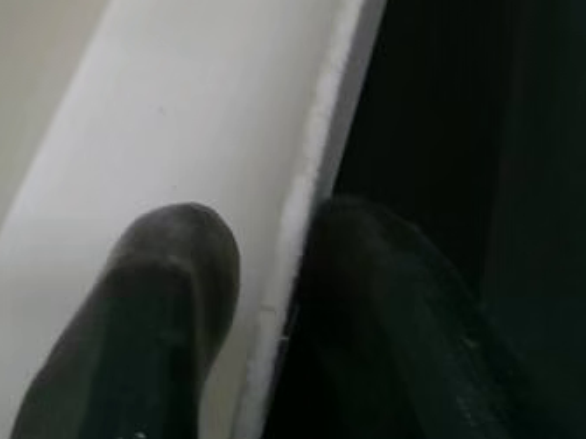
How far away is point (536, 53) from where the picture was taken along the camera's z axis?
0.12 m

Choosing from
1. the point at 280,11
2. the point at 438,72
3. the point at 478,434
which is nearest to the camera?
the point at 478,434

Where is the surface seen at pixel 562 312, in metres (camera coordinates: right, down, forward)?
(0.037, 0.013, 0.105)

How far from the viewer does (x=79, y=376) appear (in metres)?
0.06

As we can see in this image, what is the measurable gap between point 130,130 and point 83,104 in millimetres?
14

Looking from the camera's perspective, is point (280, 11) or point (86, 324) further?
point (280, 11)

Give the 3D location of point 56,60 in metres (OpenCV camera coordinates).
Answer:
(-0.052, -0.035, 0.153)

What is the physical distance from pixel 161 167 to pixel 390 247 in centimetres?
8.0

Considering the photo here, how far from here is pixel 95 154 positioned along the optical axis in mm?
151

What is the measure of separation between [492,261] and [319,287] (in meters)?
0.03

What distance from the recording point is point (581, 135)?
11.7cm

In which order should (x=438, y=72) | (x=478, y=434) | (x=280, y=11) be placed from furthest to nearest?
(x=280, y=11) > (x=438, y=72) > (x=478, y=434)

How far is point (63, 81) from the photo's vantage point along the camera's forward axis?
0.511ft

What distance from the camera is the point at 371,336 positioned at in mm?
74

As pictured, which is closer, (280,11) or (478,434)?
(478,434)

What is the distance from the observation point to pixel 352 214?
0.288ft

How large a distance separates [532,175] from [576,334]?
0.03m

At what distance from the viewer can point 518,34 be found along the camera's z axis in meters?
0.12

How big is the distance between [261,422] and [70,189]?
0.286ft

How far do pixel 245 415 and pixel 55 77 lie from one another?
0.10m

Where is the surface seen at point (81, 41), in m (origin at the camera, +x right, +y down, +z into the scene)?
(-0.049, -0.042, 0.161)

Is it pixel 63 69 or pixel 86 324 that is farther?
pixel 63 69

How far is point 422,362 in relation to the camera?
67 millimetres
